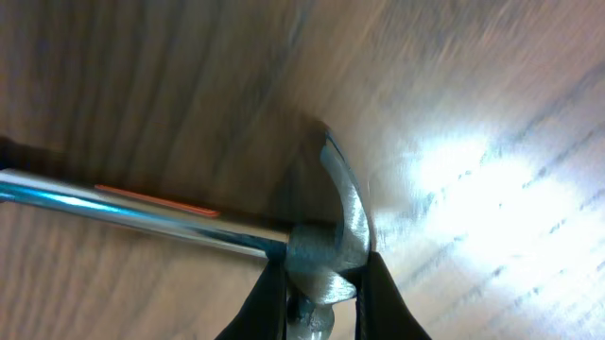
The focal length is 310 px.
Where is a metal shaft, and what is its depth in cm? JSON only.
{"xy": [252, 236], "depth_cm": 9.0}
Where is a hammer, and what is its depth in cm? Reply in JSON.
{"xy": [324, 270], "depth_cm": 8.1}
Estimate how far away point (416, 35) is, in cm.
7.1
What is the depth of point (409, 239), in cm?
9.4
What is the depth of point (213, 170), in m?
0.09
